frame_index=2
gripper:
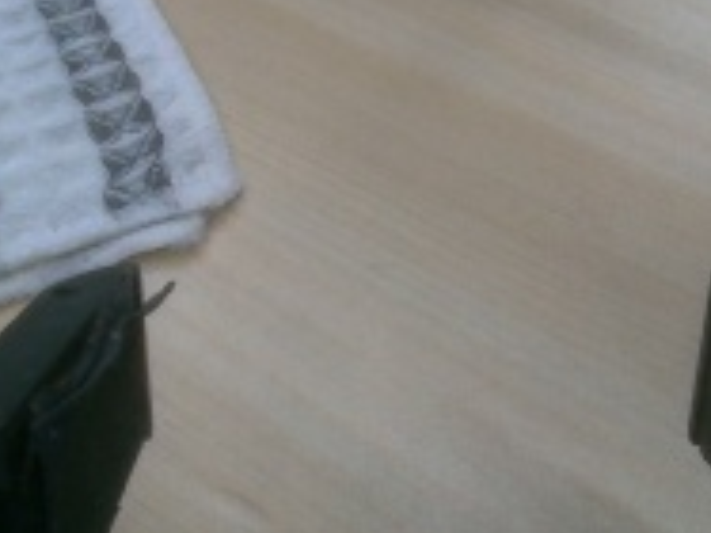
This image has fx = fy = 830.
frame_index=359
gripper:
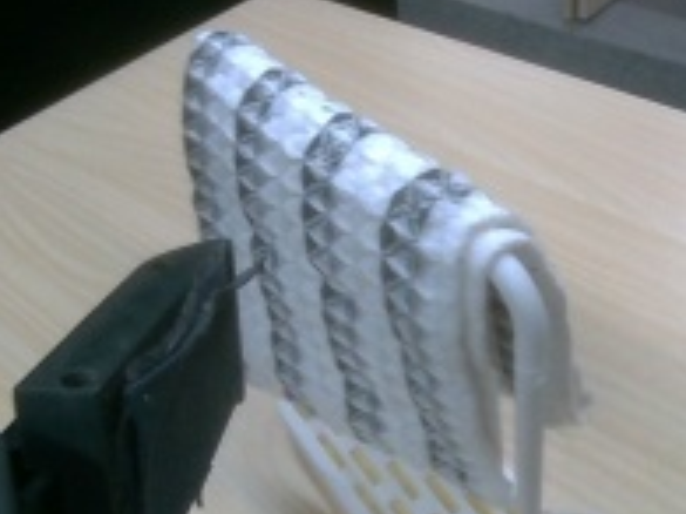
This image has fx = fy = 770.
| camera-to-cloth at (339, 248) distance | 206 mm |
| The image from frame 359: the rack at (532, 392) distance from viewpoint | 181 mm |
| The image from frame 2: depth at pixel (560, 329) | 143 mm |
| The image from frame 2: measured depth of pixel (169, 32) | 189 mm |
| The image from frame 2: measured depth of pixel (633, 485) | 127 mm |
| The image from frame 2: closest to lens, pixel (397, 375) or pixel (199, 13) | pixel (397, 375) |
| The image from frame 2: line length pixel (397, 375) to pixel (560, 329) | 29 mm |
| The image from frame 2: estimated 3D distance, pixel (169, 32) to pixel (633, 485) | 137 mm |
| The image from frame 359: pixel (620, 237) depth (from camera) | 424 mm |
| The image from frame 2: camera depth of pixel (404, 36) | 185 mm |
